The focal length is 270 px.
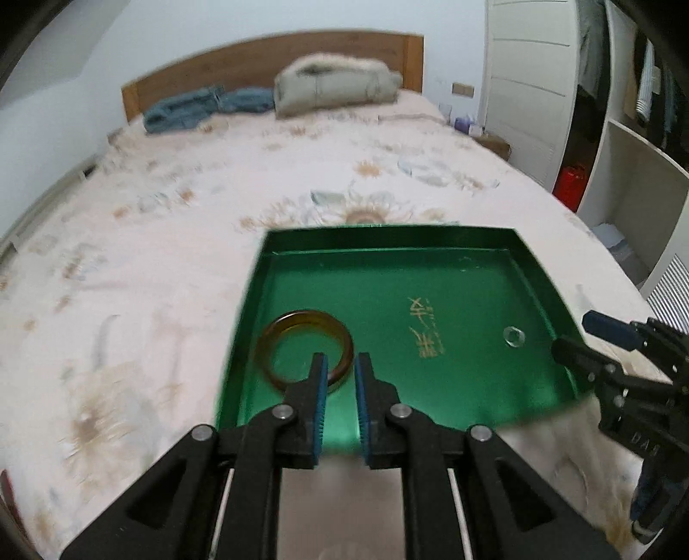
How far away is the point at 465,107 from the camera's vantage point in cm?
131.7

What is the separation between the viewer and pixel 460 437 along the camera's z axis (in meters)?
0.065

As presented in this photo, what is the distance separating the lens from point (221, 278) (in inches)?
10.49

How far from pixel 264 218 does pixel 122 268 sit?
233 millimetres

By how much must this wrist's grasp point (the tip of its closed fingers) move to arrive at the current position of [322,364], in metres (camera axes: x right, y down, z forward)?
(-0.007, -0.003, -0.020)

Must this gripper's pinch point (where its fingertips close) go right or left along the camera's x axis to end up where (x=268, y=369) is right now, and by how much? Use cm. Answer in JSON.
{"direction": "left", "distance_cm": 5.4}

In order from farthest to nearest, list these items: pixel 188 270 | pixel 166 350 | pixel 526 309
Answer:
pixel 188 270 > pixel 526 309 > pixel 166 350

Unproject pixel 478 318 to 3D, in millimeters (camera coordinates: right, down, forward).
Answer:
(131, 27, 226)

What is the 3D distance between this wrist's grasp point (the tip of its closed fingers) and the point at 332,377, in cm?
6.0

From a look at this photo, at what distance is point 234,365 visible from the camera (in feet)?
0.579

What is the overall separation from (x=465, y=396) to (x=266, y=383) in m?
0.154

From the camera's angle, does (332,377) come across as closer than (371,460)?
No

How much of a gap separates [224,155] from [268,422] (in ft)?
2.457

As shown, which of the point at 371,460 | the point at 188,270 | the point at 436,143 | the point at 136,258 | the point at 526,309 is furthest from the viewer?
the point at 436,143

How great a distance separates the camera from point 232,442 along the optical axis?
0.063 meters

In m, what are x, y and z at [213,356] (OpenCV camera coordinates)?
(-0.108, 0.056, 0.202)

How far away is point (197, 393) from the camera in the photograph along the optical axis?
17.7 centimetres

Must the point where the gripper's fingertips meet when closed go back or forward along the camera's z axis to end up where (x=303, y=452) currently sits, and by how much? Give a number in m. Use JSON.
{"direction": "back", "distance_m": 0.070}

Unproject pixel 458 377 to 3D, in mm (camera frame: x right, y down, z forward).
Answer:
(94, 70, 188)

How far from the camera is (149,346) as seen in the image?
0.204 meters

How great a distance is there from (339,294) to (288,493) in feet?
0.582

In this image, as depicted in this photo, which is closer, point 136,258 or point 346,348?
point 346,348

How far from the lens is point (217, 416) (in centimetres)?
14.1

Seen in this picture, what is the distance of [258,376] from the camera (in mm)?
193

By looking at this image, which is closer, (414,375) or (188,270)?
(414,375)

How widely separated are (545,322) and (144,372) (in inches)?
15.58

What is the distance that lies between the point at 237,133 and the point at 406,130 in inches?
24.24
